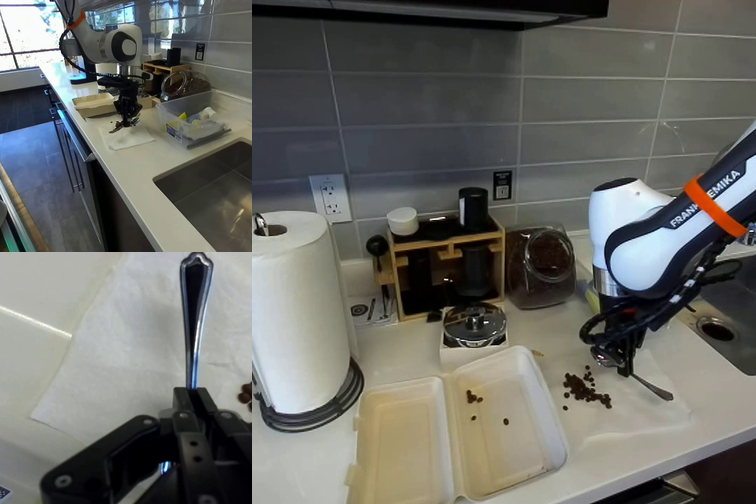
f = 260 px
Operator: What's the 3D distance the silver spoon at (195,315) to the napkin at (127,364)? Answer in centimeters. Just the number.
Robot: 7.6
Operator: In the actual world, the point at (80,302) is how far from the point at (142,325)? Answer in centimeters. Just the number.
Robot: 5.2
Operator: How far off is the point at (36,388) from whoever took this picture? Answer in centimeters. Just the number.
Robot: 21.7
